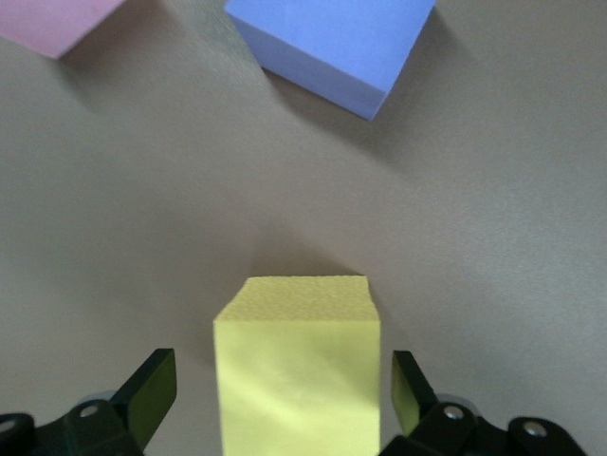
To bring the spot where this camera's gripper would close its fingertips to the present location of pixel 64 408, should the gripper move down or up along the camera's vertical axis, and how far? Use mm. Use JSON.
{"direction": "down", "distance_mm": 41}

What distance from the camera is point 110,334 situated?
0.668 feet

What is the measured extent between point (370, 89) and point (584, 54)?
11.7 centimetres

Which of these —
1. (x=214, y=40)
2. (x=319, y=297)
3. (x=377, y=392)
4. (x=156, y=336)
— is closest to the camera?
(x=377, y=392)

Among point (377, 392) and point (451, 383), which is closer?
point (377, 392)

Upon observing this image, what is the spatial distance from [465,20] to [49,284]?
0.825 feet

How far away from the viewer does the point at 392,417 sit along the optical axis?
0.20 metres

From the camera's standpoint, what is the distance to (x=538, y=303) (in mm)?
183

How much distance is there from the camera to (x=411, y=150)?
6.96 inches

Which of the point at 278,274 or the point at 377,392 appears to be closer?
the point at 377,392

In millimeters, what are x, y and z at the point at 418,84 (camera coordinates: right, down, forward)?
(53, -69, 172)

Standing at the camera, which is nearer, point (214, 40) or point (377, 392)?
point (377, 392)

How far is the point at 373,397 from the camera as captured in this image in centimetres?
13.1

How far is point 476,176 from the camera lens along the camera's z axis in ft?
0.58

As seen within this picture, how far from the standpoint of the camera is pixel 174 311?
0.651 ft

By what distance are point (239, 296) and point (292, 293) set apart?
0.02 metres

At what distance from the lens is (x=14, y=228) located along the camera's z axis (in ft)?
0.65

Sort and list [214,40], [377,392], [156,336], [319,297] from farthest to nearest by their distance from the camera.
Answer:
[156,336]
[214,40]
[319,297]
[377,392]

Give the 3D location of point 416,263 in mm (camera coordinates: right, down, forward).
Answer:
(55, 16, 185)

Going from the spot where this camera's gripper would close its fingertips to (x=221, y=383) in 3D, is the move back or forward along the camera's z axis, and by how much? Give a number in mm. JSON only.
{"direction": "back", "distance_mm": 31}

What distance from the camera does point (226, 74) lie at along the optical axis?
0.18 m

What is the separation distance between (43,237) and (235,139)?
0.12 metres

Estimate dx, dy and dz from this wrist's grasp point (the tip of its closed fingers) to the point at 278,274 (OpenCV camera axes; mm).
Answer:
(-4, -40, 27)

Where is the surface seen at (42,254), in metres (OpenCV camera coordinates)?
(-0.145, 0.012, 0.199)

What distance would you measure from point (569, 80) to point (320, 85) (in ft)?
0.38

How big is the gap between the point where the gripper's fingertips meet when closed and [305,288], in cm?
3.8

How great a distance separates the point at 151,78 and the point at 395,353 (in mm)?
172
